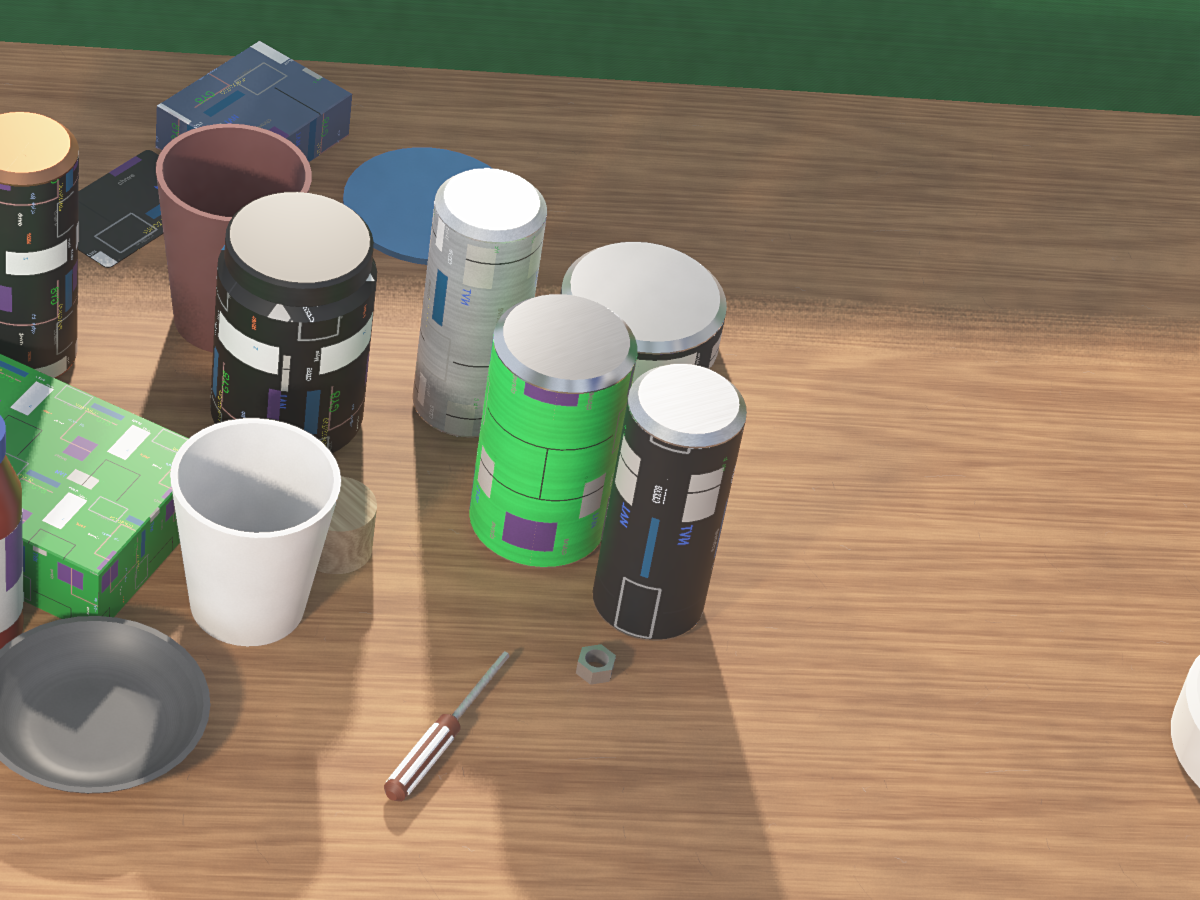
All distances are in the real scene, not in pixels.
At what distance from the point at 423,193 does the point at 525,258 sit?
21.6 centimetres

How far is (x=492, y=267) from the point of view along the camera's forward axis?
1385mm

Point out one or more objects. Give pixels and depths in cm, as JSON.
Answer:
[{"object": "jar", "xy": [294, 316], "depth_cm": 136.7}, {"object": "screwdriver", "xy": [434, 742], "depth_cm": 130.7}]

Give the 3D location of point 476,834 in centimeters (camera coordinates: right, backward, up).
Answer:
(-5.4, -128.8, -16.7)

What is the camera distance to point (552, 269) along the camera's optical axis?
61.68 inches

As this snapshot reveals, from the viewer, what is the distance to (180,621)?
4.444 feet

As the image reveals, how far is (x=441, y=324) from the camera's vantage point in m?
1.417

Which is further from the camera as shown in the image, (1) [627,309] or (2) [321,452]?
(1) [627,309]

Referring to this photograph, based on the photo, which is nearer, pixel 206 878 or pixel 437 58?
pixel 206 878

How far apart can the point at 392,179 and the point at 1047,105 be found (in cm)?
58.5

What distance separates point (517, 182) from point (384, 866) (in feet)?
1.104

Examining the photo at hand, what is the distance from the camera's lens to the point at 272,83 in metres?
1.602

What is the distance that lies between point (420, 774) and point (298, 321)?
0.727 feet

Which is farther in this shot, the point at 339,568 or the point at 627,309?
the point at 627,309

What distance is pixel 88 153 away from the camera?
158.7 cm

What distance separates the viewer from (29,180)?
136.1 centimetres

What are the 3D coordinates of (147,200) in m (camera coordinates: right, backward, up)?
(-0.239, -1.564, 0.132)

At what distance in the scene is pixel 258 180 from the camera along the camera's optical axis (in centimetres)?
148.1
